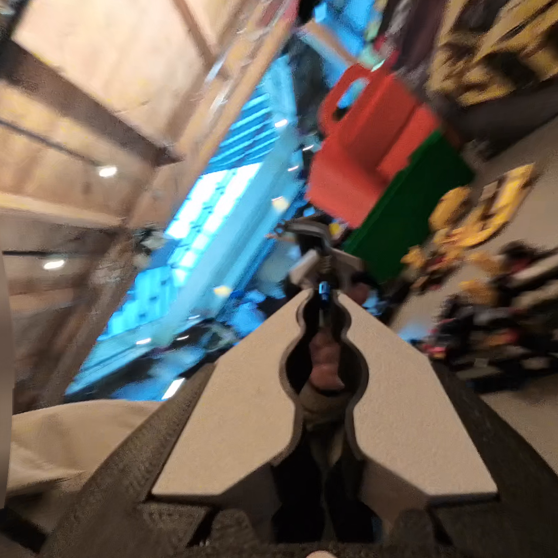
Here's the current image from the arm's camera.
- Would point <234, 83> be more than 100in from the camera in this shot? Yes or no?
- yes
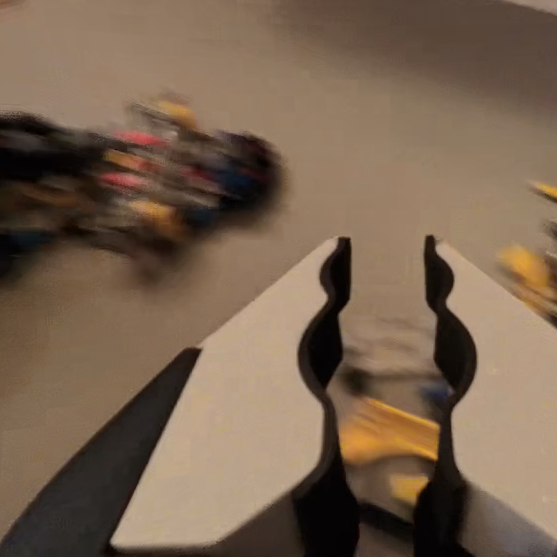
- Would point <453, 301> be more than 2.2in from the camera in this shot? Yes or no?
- yes
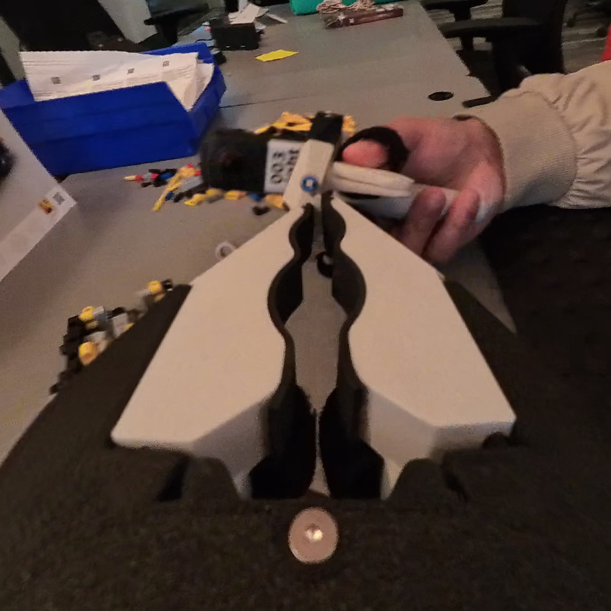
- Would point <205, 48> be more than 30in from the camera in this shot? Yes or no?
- no
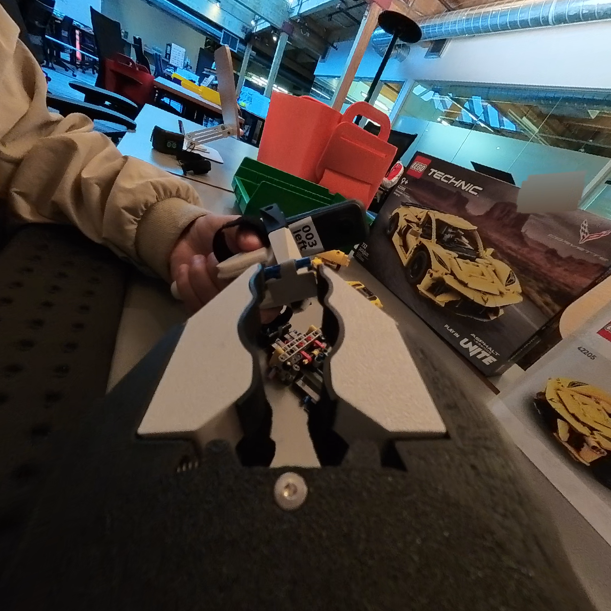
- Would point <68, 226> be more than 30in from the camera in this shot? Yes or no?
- no
